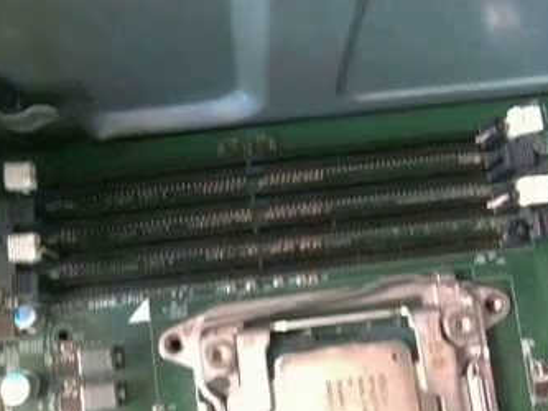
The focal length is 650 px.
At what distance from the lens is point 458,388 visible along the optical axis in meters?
0.177

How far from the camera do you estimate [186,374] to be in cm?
18.3

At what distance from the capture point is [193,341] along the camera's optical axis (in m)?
0.184

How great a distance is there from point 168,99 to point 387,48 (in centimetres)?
6.3

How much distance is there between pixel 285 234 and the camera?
0.630 feet

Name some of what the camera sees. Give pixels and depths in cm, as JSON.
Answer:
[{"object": "cpu cover", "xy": [469, 408], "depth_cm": 17.7}]

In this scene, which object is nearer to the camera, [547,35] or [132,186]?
[547,35]

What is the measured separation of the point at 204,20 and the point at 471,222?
97 mm

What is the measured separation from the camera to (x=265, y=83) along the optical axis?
181 mm

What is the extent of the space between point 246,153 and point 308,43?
48mm

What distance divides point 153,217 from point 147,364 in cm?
4.3

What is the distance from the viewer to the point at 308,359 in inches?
6.97

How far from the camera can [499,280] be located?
19.2 centimetres

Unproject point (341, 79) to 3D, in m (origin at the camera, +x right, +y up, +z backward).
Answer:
(0.019, 0.034, -0.184)

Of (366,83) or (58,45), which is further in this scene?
(366,83)

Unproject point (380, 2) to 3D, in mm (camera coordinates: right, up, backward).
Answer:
(24, 44, -148)

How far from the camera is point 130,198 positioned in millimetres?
194

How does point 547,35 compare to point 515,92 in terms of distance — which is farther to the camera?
point 515,92
